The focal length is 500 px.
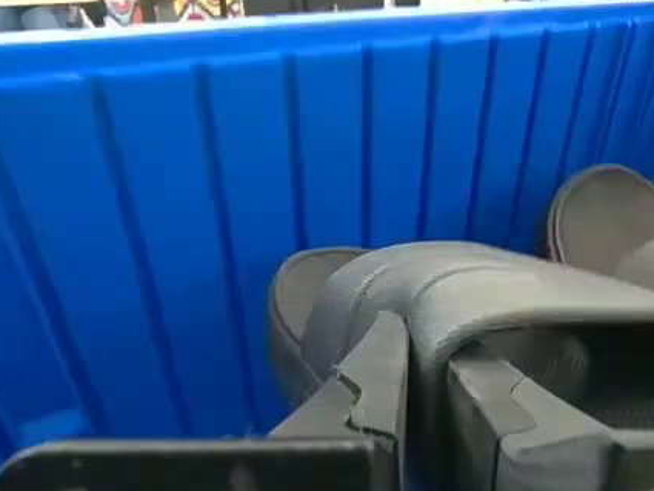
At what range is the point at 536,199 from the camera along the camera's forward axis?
0.859 ft

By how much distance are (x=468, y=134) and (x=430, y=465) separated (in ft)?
0.562

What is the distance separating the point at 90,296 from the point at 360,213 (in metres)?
0.110

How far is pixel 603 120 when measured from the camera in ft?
0.855

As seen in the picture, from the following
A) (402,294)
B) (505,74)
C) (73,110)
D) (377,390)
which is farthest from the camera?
(505,74)

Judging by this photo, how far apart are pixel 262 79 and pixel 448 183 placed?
0.330 ft

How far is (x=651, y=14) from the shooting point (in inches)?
9.66

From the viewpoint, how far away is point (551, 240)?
0.213 metres

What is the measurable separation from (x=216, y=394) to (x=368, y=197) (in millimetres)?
112

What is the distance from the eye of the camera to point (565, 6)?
0.728 ft

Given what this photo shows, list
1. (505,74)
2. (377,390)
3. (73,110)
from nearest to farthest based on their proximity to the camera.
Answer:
(377,390) → (73,110) → (505,74)

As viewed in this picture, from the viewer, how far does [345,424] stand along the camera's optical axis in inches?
2.39

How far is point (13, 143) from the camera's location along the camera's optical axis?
0.510ft

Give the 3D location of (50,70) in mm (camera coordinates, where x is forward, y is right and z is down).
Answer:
(154, -82, -52)

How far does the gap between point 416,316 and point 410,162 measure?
5.10 inches

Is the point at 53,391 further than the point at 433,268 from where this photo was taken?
Yes

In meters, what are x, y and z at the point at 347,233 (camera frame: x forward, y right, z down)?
(0.219, 0.009, -0.005)

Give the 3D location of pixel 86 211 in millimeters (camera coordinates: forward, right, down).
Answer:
(172, -80, -11)

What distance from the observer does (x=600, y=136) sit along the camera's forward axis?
0.868 ft

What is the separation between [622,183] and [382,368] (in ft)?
0.735

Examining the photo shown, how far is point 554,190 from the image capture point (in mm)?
265

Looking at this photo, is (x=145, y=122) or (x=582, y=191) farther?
(x=582, y=191)

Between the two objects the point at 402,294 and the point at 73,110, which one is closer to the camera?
the point at 402,294
